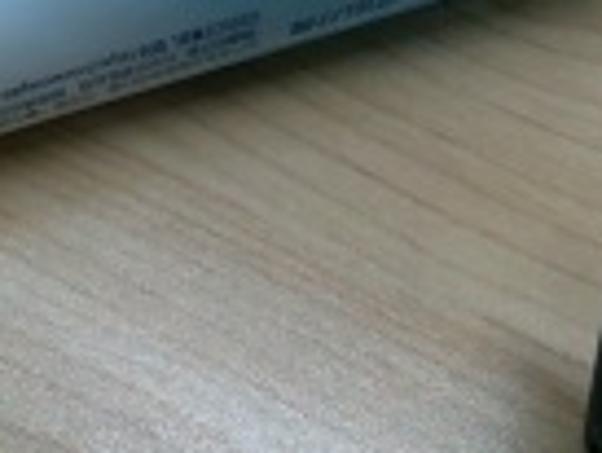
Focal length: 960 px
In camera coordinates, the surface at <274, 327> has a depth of 4 in.
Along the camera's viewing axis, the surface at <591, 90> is 5 in out.
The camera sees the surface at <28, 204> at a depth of 5 in.
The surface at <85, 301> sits 4 in from the camera.
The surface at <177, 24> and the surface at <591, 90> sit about 2 in from each other.
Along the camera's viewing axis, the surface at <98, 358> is 4 in out.
